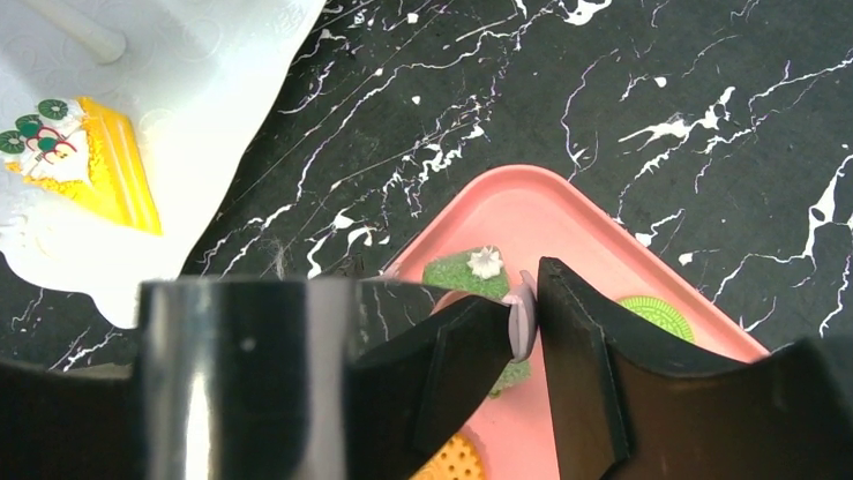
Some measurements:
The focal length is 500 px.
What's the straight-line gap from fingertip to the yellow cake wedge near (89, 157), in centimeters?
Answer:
19cm
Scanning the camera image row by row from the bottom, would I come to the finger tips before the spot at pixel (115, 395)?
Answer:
nope
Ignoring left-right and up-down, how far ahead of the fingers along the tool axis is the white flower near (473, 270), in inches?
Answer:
1in
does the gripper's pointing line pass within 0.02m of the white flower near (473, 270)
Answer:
nope
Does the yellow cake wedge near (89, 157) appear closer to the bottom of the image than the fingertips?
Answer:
nope
